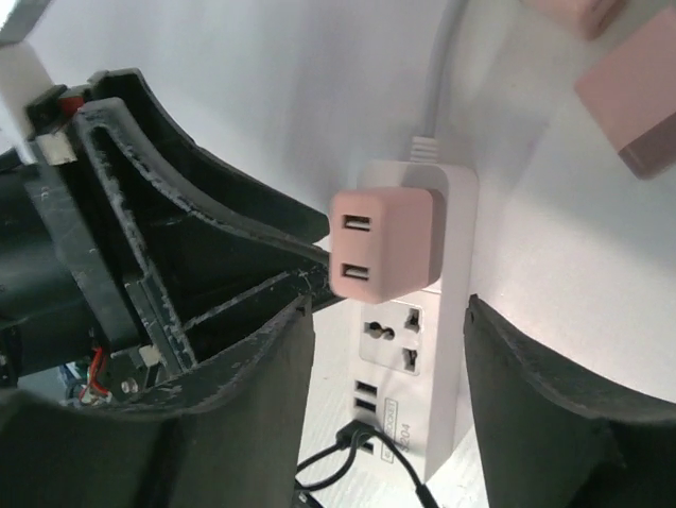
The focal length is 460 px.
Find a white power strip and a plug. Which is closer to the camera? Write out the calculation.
White power strip: pixel (408, 329), depth ~ 21.2 cm
Plug: pixel (388, 220), depth ~ 15.9 cm
Comparison: 15.9 < 21.2
Closer: plug
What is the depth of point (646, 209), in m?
0.183
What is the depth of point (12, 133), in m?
0.145
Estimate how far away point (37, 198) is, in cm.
14.5
